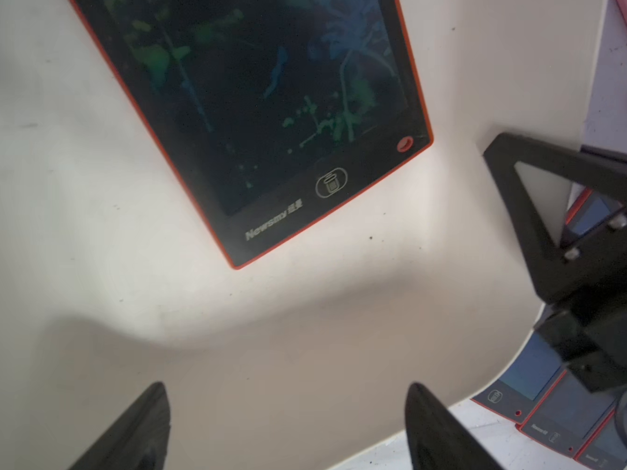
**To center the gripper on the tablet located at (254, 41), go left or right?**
Confirmed: left.

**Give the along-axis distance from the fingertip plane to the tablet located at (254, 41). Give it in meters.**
0.100 metres.

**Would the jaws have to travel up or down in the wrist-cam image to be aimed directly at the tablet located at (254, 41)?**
Head up to aim at the tablet located at (254, 41).

